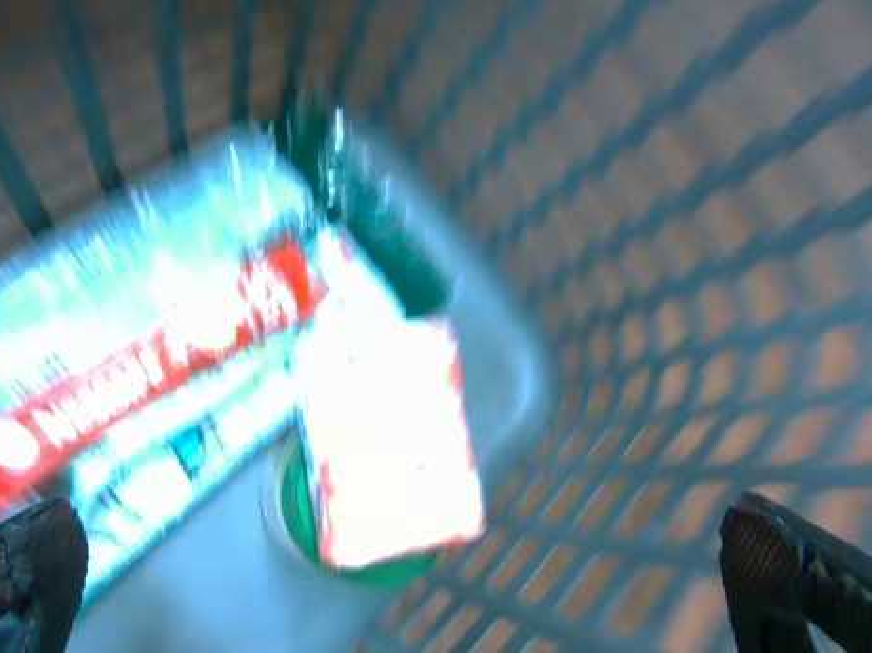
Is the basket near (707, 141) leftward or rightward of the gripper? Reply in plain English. The basket near (707, 141) lies to the gripper's right.
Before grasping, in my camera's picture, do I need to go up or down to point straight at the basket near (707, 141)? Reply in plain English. As shown by the wrist cam, the gripper reaches the basket near (707, 141) in aim by moving up.
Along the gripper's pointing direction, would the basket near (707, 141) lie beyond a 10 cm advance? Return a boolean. True
